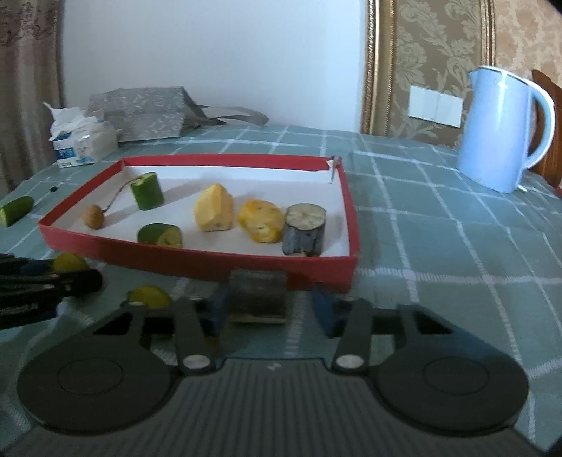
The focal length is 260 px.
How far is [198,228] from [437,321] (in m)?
0.226

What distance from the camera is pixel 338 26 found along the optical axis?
1.952 ft

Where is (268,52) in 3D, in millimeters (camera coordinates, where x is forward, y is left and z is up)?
(675, 13, 516)

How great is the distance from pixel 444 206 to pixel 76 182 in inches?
23.48

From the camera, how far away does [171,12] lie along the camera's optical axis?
0.623 meters

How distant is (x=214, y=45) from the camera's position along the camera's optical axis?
0.680 m

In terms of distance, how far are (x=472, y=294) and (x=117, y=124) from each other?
0.711 meters

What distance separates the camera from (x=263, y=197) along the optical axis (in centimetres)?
30.2

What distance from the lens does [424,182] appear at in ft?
1.195

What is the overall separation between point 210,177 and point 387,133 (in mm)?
541

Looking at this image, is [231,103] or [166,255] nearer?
[166,255]

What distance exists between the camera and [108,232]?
244mm

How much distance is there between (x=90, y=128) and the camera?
42.0cm

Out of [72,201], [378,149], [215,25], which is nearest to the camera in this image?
[72,201]

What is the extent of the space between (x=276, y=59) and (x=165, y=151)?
46.9cm

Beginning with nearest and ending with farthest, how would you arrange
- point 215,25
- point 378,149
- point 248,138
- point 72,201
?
1. point 72,201
2. point 378,149
3. point 248,138
4. point 215,25

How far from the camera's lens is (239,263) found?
0.582ft

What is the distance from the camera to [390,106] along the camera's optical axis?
24.18 inches

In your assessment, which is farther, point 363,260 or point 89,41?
point 89,41

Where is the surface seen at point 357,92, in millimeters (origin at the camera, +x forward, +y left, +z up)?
(685, -252, 390)

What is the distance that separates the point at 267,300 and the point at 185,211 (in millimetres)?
179

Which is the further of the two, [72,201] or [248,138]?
[248,138]

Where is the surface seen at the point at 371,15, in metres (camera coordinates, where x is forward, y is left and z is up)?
(0.481, -0.254, 0.532)
